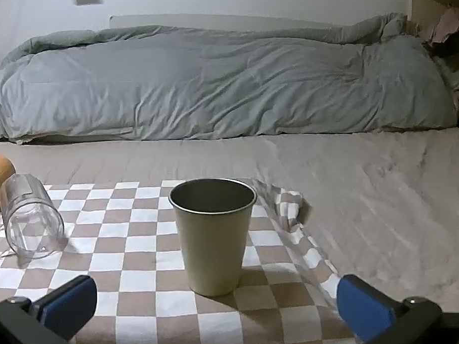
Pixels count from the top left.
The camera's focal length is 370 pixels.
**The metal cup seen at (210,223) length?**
0.116 m.

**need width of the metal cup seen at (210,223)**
0.066 m.

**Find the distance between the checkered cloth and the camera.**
0.338 m.

